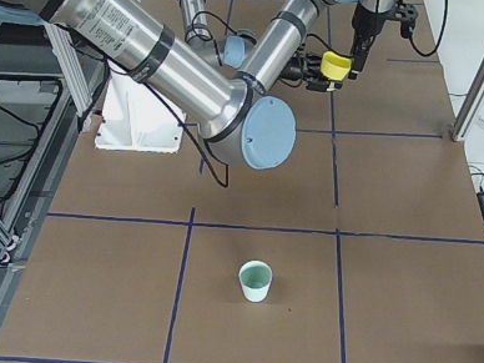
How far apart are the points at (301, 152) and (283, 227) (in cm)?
28.9
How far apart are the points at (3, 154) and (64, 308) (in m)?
1.690
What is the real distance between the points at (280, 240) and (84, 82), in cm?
76.2
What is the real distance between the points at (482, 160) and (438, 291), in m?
0.649
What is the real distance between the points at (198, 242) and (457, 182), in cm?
77.0
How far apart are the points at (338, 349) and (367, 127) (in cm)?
76.6
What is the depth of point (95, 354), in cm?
104.3
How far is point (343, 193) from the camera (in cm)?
131.7
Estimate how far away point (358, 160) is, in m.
1.399
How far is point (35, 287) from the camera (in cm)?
113.9
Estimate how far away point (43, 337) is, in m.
1.064
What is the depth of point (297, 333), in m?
1.072
